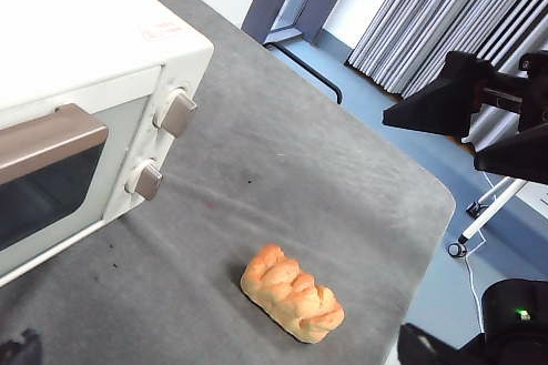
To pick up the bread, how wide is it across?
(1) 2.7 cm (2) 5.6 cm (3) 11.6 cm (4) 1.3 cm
(2)
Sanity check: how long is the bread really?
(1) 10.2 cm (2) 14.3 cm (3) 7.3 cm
(1)
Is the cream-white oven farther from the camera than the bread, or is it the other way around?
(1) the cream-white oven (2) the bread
(2)
